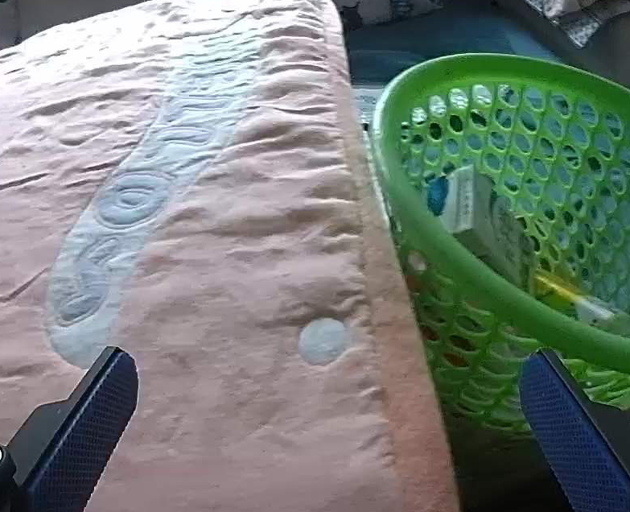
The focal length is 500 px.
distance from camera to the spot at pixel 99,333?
approximately 0.234 metres
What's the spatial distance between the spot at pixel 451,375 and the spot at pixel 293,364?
approximately 0.101 metres
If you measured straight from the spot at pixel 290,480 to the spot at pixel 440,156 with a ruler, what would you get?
approximately 0.260 metres
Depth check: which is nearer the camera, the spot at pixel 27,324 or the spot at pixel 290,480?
the spot at pixel 290,480
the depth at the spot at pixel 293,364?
approximately 0.210 metres
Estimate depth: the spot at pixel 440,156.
approximately 0.354 metres
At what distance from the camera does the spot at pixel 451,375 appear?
approximately 0.262 metres
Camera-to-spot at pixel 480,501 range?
approximately 0.400 metres
